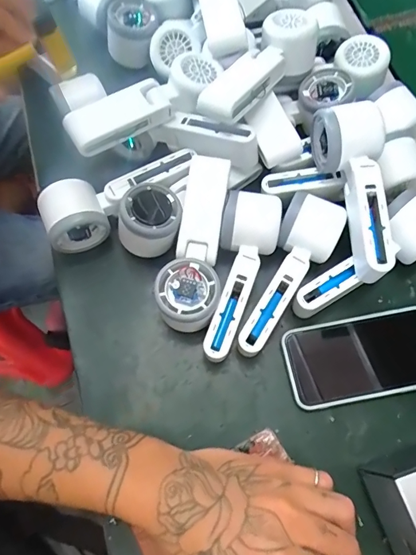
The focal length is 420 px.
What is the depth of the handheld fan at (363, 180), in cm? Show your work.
Endpoints: (344, 103), (365, 283)
Physical size ≈ 16.3 cm
Size in pixels = √((365 − 344)² + (283 − 103)²) = 181 px
Distance = focal length × physical size ÷ size in pixels = 420 × 16.3 ÷ 181 = 37.8 cm
